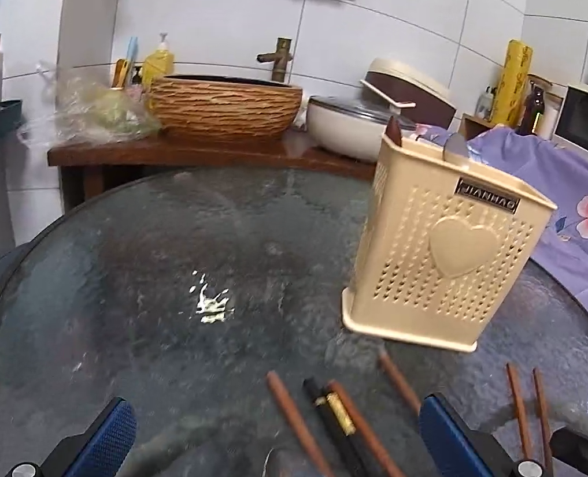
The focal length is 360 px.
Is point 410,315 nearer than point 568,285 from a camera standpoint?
Yes

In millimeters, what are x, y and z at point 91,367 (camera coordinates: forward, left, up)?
(207, 142, -86)

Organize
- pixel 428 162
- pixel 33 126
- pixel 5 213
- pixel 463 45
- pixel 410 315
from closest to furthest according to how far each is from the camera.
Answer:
pixel 428 162, pixel 410 315, pixel 33 126, pixel 5 213, pixel 463 45

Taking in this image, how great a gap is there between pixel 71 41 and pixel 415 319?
36.37 inches

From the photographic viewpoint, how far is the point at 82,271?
300 mm

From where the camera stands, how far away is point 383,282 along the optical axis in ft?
0.887

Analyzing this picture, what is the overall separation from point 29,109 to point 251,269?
729 mm

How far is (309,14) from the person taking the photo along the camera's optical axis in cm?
101.1

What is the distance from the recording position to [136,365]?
219 millimetres

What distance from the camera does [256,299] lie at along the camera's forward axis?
312mm

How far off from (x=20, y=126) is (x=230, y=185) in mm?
523

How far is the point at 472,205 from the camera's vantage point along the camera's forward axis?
23.1 centimetres

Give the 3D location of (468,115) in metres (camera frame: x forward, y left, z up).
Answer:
(1.238, -0.685, 0.512)

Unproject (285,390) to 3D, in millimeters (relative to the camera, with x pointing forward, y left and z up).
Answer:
(223, 5, -102)

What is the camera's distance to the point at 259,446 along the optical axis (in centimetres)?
18.3

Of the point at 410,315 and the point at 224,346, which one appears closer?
the point at 224,346

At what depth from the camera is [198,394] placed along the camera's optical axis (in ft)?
0.687

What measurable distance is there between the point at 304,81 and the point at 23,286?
1077 mm

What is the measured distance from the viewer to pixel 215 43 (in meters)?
1.010

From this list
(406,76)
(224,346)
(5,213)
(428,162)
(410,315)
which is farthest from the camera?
(406,76)

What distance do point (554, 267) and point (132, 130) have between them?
1002 millimetres

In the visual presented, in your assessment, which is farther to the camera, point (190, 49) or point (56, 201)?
point (190, 49)

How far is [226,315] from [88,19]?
3.023ft
